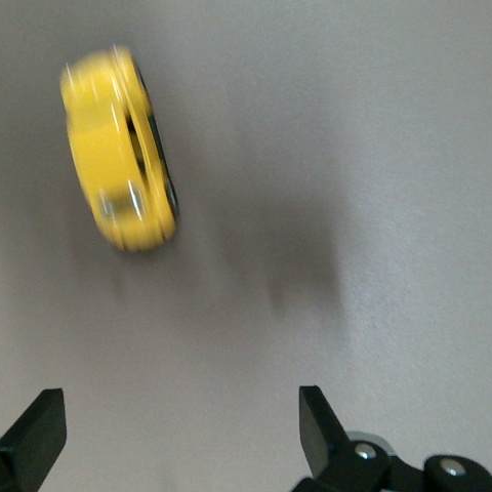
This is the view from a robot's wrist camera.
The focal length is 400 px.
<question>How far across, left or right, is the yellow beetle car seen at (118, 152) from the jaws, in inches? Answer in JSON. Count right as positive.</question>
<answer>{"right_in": -1.3}</answer>
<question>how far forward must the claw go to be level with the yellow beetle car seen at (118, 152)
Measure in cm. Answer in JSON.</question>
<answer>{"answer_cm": 4.1}</answer>
